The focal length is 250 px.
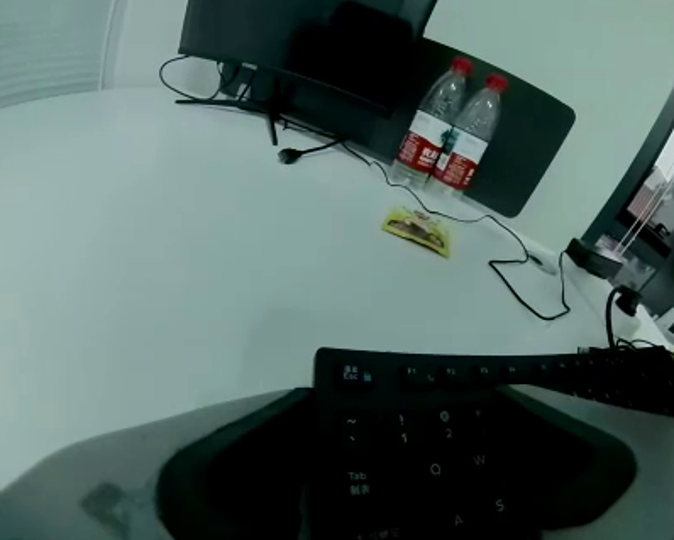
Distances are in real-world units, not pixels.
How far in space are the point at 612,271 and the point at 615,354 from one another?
0.892 feet

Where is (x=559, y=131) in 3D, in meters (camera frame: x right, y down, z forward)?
(0.360, -0.241, 0.290)

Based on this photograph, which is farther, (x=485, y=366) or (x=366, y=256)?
(x=366, y=256)

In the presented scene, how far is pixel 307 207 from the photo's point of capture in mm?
251

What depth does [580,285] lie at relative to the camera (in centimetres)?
29.1

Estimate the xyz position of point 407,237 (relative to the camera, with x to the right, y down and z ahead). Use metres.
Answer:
(0.071, -0.033, 0.254)

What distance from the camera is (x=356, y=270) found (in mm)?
195

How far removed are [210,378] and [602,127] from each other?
0.788 meters

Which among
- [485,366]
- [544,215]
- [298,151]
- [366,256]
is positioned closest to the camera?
[485,366]

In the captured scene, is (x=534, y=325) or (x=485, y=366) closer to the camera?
(x=485, y=366)

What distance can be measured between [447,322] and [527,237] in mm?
392

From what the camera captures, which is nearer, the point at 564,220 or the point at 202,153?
the point at 202,153

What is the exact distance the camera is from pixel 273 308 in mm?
149

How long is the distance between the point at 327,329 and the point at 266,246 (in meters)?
0.081

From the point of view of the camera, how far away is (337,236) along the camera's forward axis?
225 mm

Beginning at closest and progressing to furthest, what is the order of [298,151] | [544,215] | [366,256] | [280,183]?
1. [366,256]
2. [280,183]
3. [298,151]
4. [544,215]

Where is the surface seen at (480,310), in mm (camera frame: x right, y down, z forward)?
(119, 36, 191)

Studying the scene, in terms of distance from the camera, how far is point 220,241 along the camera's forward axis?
0.182 m

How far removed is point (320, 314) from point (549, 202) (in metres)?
0.596

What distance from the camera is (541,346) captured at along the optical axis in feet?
0.560

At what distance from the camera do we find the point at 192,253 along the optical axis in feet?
0.544

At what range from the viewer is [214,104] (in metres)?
0.497

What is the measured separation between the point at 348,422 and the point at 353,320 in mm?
68
